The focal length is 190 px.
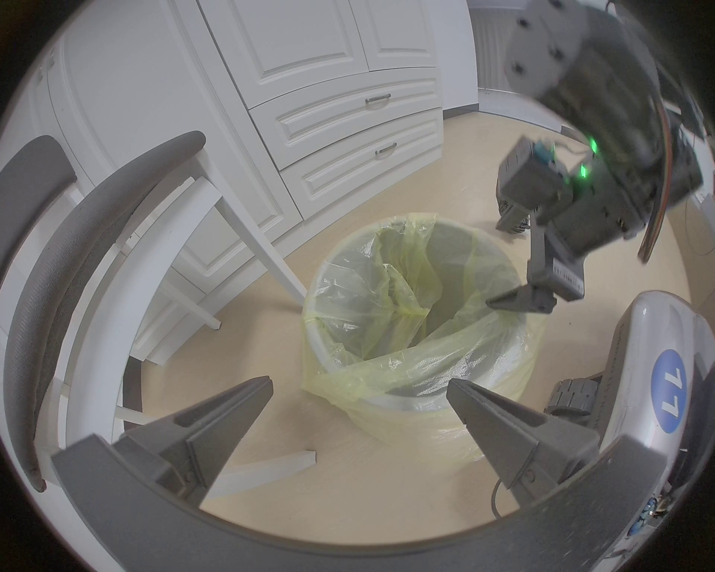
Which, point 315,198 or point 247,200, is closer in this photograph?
point 247,200

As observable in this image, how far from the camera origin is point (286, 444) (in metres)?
0.320

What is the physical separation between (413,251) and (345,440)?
0.359 m

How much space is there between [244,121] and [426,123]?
71.8 cm

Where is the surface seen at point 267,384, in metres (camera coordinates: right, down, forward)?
(-0.045, 0.049, 0.086)

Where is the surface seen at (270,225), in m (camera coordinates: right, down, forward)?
(-0.266, -0.187, 0.551)

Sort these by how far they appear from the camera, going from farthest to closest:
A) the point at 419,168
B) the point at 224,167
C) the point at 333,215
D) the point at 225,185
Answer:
the point at 419,168
the point at 333,215
the point at 224,167
the point at 225,185

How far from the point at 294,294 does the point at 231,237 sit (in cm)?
29.1

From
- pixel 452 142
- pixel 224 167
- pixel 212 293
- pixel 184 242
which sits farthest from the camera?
pixel 452 142

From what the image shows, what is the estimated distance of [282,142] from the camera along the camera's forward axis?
0.423m

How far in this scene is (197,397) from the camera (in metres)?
0.419

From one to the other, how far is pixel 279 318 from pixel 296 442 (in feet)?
1.028

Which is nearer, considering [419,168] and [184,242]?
[184,242]

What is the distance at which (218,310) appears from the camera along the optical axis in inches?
23.13

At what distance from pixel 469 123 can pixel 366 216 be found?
5.053 feet

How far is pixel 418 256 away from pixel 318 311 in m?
0.152

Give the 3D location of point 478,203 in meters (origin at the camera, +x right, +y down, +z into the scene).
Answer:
(0.431, -0.297, 0.586)

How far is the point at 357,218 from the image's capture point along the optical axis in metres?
0.687

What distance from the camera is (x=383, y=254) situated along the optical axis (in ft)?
0.857

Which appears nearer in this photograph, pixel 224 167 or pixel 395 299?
pixel 395 299

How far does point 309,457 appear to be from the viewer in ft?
0.912

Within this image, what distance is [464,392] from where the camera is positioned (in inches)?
2.90

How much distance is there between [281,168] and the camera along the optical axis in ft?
1.528
